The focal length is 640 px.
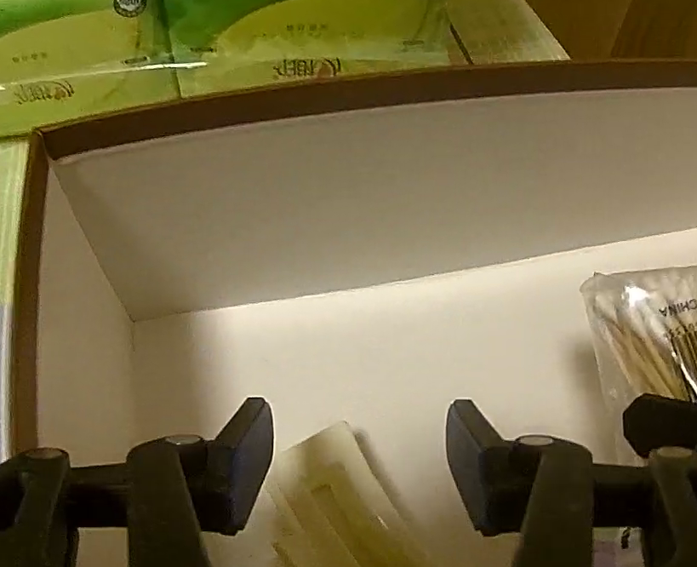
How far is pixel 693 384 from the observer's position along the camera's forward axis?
0.15 metres

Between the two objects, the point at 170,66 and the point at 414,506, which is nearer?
the point at 414,506

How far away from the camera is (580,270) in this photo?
0.910 ft

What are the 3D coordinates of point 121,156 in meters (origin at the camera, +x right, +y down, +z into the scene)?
(-0.065, -0.036, 0.172)

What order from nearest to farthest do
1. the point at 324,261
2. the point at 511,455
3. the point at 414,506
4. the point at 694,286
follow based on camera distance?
1. the point at 511,455
2. the point at 694,286
3. the point at 414,506
4. the point at 324,261

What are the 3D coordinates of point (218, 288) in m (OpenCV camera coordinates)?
(-0.051, 0.002, 0.244)

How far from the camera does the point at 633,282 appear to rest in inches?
6.54

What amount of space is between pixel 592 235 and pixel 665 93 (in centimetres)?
8.8

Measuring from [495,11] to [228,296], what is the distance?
0.26m

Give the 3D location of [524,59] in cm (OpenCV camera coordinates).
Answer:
(10.6, -13.5, 35.6)

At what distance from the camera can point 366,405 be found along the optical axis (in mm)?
243

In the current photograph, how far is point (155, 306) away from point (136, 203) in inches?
2.62

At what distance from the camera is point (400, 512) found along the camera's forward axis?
0.728ft

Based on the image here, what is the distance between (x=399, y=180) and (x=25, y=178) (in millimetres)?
118

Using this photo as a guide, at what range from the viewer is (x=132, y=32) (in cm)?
25.5

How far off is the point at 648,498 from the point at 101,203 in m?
0.17

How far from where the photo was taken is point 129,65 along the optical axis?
10.62 inches

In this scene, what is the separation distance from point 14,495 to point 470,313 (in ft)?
0.69

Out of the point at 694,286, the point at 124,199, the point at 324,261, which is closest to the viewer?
the point at 694,286

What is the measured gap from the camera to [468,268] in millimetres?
273

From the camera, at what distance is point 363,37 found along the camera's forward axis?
0.890 feet

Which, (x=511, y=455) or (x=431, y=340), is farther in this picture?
(x=431, y=340)

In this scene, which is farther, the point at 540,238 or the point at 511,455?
the point at 540,238
